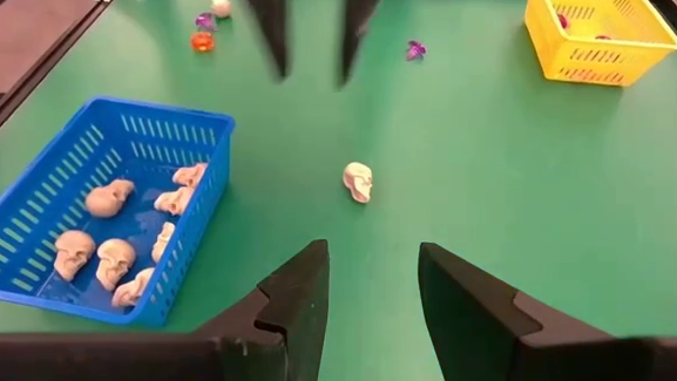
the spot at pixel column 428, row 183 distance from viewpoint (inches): 12
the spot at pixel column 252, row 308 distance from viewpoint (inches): 3
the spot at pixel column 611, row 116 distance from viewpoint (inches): 15
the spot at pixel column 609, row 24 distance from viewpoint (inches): 18
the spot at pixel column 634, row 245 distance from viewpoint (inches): 11
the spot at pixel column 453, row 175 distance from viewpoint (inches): 13
